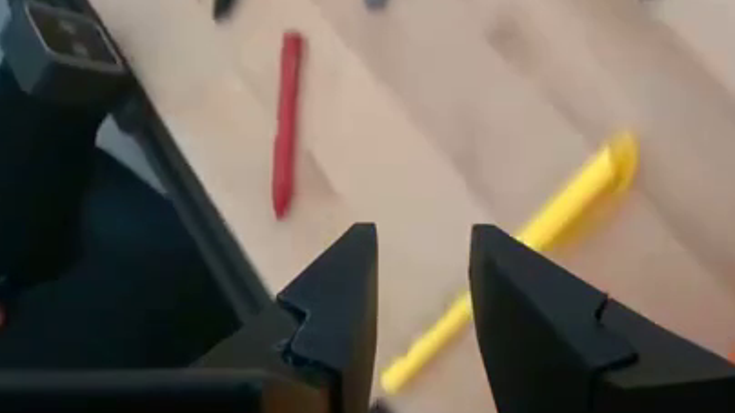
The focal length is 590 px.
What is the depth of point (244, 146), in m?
0.29
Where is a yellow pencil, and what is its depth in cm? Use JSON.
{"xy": [603, 179], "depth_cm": 21.1}
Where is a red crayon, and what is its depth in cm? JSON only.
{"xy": [291, 44], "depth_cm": 28.1}
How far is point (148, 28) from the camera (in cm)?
32.7
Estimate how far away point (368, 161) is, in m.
0.26
